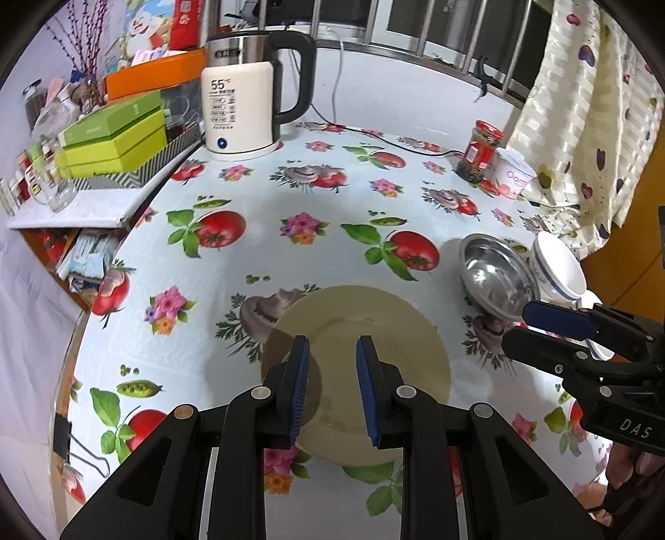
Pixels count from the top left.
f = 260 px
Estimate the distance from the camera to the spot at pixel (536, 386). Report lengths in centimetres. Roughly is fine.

21 centimeters

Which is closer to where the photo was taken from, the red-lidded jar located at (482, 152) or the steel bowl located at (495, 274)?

The steel bowl

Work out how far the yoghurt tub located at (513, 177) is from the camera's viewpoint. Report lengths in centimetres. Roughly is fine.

42 centimeters

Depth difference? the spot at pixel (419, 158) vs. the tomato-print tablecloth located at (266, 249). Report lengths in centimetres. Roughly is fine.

21 centimeters

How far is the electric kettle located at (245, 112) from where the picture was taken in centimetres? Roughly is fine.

34 centimeters

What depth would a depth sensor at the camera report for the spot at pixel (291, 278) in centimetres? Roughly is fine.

26 centimeters

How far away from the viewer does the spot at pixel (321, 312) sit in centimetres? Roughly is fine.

21 centimeters

